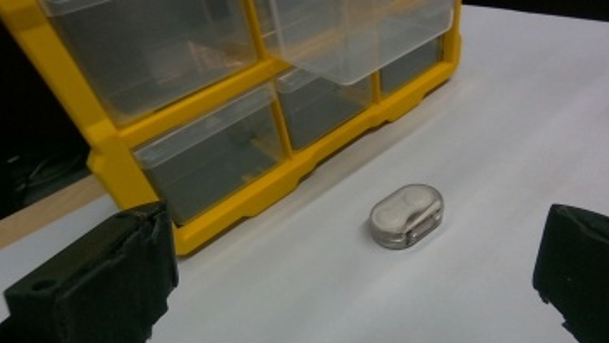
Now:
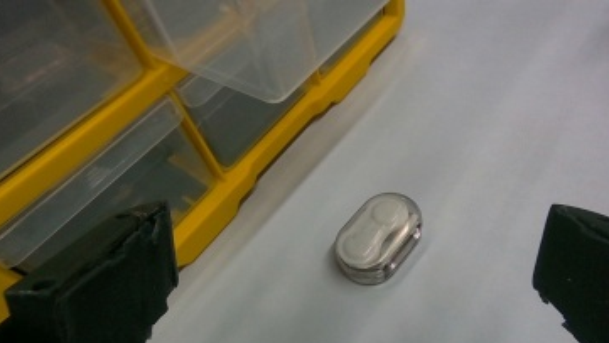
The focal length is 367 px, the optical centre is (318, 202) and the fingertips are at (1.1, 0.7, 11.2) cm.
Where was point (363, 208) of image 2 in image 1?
[397, 192]
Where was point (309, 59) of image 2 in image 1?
[374, 65]
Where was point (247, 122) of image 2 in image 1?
[318, 123]
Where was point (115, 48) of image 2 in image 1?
[242, 45]
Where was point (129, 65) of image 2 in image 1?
[248, 55]
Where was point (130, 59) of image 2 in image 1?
[251, 52]
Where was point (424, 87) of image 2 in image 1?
[466, 118]
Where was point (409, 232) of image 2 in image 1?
[431, 213]
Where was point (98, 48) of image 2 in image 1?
[230, 46]
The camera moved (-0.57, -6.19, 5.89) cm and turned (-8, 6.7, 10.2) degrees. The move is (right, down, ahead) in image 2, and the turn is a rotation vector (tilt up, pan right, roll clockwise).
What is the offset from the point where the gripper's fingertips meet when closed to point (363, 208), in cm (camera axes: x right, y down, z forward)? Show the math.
In image 1: (397, 192)
Lens distortion: small
With the camera's turn undone = (397, 192) rotated by (8, -6.7, -10.2) degrees = (346, 131)
Disparity in y = 131 - 208 = -77 px
Pixels from centre = 131 - 202 = -71 px
Depth = (focal length × move down - pixels from centre × move ahead) / disparity = (367 × (-6.19) - (-71) × 5.89) / (-77) = (-2271.73 - (-418.19)) / (-77) = -1853.54 / (-77) = 24.1 cm
Right of the camera = (x - centre x) × depth / focal length = (363 - 318) × 24.1 / 367 = 3.0 cm
Down from the camera = (y - centre y) × depth / focal length = (208 - 202) × 24.1 / 367 = 0.4 cm
From the fingertips = (right, down, depth) - fingertips = (3.0, 0.4, 24.1) - (1.1, 0.7, 11.2) = (1.9, -0.3, 12.9) cm
Between the fingers? no
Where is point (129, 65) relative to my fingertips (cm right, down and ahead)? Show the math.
In image 1: (248, 55)
Lens distortion: small
With the camera's turn undone = (248, 55) rotated by (8, -6.7, -10.2) degrees = (163, 6)
Disparity in y = 6 - 65 = -59 px
Pixels from centre = 6 - 202 = -196 px
Depth = (focal length × move down - pixels from centre × move ahead) / disparity = (367 × (-6.19) - (-196) × 5.89) / (-59) = (-2271.73 - (-1154.44)) / (-59) = -1117.29 / (-59) = 18.9 cm
Right of the camera ≈ -9.8 cm
Down from the camera ≈ -7.2 cm
From the fingertips = (right, down, depth) - fingertips = (-9.8, -7.2, 18.9) - (1.1, 0.7, 11.2) = (-10.9, -7.9, 7.7) cm
Between the fingers? no
